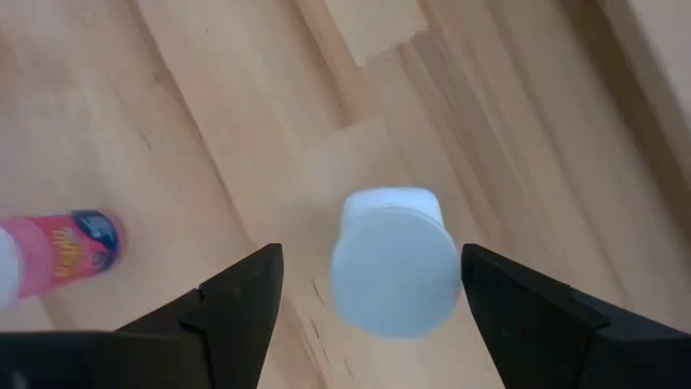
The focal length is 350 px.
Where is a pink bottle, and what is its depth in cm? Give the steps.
Position in the image: (61, 247)
Edges: (42, 217), (65, 283)
Span in pixels = sqrt((65 - 42)^2 + (283 - 217)^2) = 70 px
Physical span ≈ 3.4 cm
Distance = focal length * physical span / span in pixels = 350 * 3.4 / 70 = 17.0 cm
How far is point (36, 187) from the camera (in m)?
0.211
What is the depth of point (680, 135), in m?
0.135
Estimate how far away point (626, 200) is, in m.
0.174
